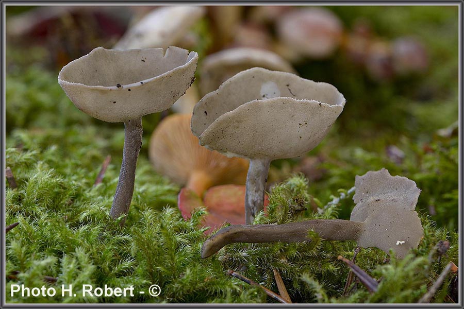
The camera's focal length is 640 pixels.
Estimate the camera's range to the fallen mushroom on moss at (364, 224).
roughly 12.2 centimeters
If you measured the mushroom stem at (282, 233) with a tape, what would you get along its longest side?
roughly 2.9 centimeters
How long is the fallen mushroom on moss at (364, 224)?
roughly 4.0 centimeters
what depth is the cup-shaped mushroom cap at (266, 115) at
roughly 11.3 centimeters
